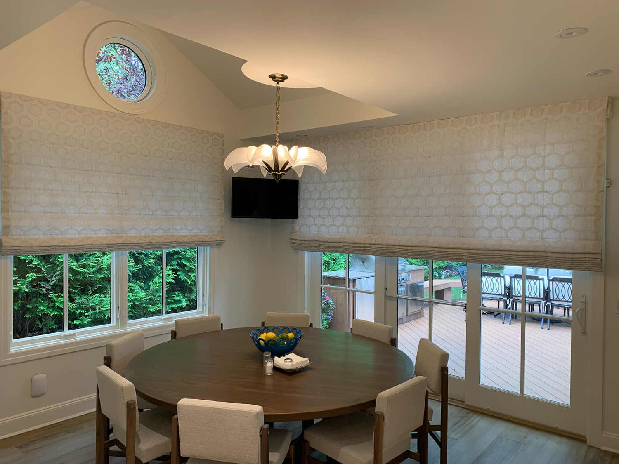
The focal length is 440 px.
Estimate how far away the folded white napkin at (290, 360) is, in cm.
276.2
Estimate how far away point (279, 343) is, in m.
2.830
